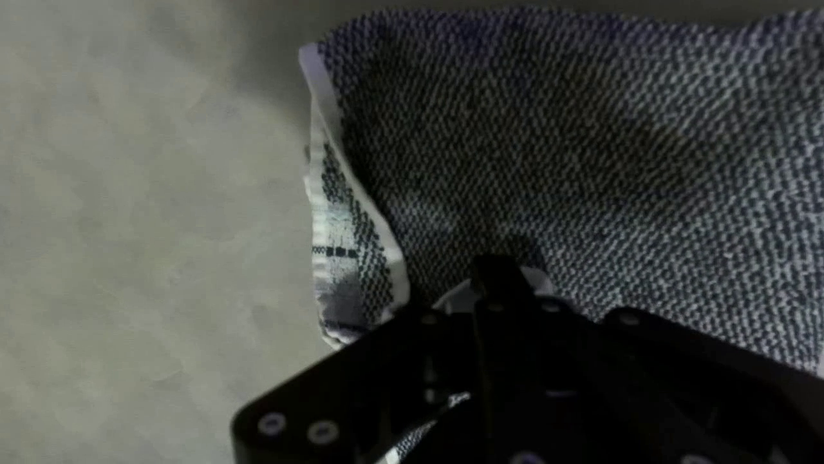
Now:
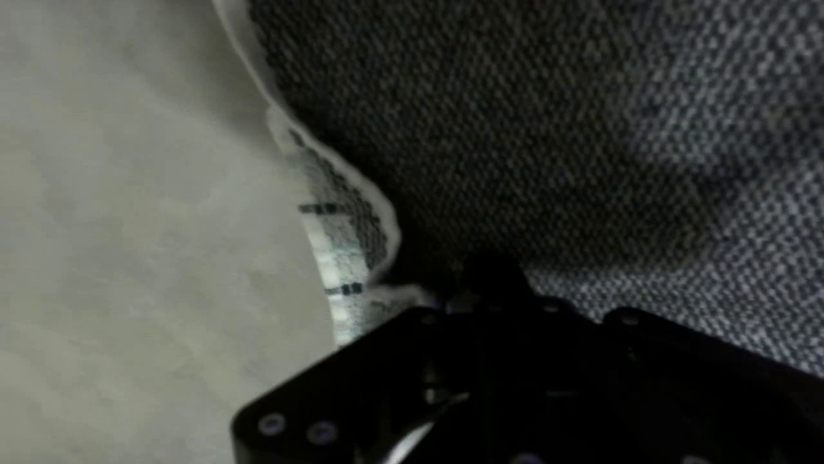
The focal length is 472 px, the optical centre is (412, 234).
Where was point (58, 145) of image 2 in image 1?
[104, 177]
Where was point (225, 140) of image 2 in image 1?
[257, 198]
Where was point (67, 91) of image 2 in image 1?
[126, 137]
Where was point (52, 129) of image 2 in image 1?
[102, 164]
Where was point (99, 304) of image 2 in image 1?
[104, 314]
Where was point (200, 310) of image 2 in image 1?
[200, 331]
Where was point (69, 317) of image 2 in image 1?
[70, 321]
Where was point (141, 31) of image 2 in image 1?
[205, 106]
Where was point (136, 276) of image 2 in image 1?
[147, 294]
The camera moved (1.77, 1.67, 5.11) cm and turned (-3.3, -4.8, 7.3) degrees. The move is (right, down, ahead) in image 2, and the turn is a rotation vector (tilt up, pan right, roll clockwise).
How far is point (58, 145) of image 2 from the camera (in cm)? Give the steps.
Same point in image 1: (104, 177)
Lens distortion: small
Corrected for the turn = (104, 177) rotated by (3.3, 4.8, -7.3) degrees = (150, 188)
Disparity in x = 150 - 58 = 92 px
Pixels from centre = 150 - 412 = -262 px
Depth = (focal length · move right - pixels from centre · move ahead) / disparity = (472 · 1.77 - (-262) · 5.11) / 92 = (835.44 - (-1338.82)) / 92 = 2174.26 / 92 = 23.6 cm
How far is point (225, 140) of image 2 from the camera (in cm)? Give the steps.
Same point in image 1: (257, 198)
Lens distortion: small
Corrected for the turn = (257, 198) rotated by (3.3, 4.8, -7.3) degrees = (294, 189)
Disparity in x = 294 - 225 = 69 px
Pixels from centre = 294 - 412 = -118 px
Depth = (focal length · move right - pixels from centre · move ahead) / disparity = (472 · 1.77 - (-118) · 5.11) / 69 = (835.44 - (-602.98)) / 69 = 1438.42 / 69 = 20.8 cm
